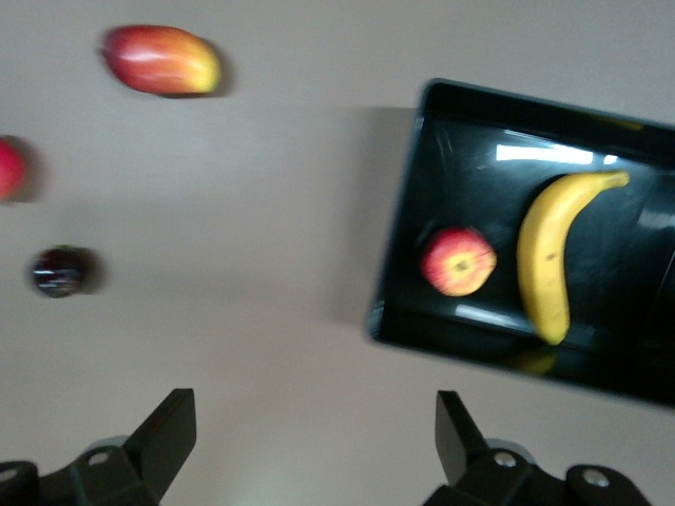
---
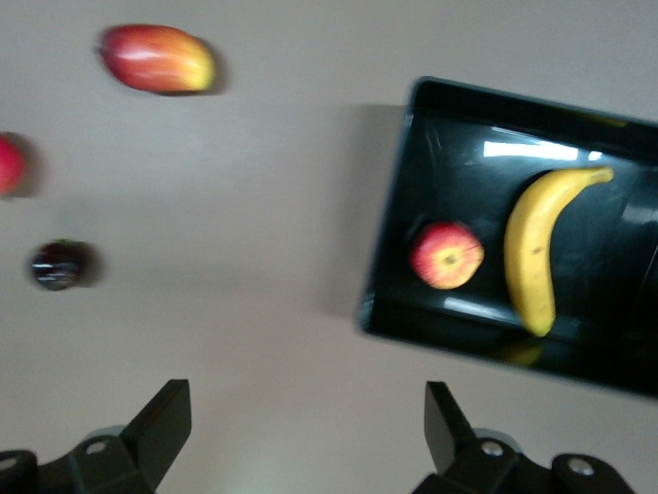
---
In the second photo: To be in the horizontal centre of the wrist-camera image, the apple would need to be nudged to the left.
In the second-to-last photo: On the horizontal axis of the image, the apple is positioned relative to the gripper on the right.
